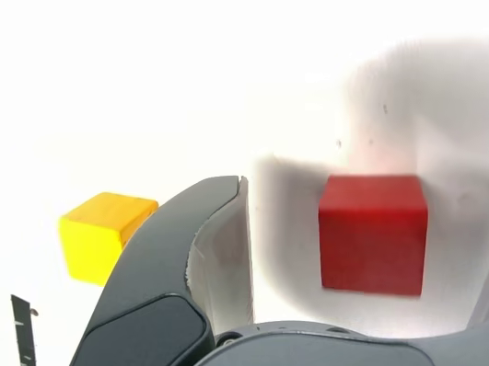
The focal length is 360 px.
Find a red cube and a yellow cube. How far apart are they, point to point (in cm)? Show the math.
Red cube: at (373, 217), depth ≈ 13.9 cm
Yellow cube: at (97, 229), depth ≈ 18.6 cm
Gap in the image plane ≈ 12.6 cm
Depth gap = 18.6 − 13.9 = 4.7 cm
Distance = √(gap in the image plane² + depth gap²) = √(12.6² + 4.7²) = 13.4 cm
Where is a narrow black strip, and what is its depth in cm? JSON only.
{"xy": [21, 307], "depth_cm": 31.4}
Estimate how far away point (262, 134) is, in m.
0.18
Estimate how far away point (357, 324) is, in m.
0.21
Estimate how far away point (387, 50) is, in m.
0.15
